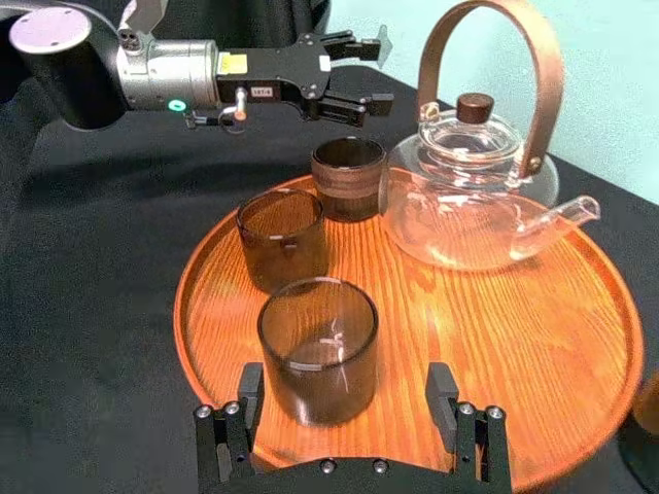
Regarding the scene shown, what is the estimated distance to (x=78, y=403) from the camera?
0.26m

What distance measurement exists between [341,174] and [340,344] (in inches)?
6.08

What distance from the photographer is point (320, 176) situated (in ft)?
1.22

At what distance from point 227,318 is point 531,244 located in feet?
0.75

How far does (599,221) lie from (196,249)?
0.37 metres

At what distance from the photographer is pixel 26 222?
17.18 inches

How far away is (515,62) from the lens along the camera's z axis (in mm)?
502

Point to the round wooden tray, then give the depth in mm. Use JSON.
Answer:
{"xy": [578, 341], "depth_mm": 267}

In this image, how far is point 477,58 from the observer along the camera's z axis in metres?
0.56

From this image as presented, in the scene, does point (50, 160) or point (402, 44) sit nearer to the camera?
point (50, 160)

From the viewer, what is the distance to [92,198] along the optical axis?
470mm

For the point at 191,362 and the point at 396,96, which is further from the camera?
the point at 396,96

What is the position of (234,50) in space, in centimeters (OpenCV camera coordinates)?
(-8.6, -17.9, 35.6)

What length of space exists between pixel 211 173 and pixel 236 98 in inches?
6.81

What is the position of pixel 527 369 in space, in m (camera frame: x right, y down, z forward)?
(0.123, 0.074, 0.253)

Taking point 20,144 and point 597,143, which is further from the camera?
point 20,144

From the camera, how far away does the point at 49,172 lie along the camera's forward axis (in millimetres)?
533

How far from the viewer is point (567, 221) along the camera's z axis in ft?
0.85
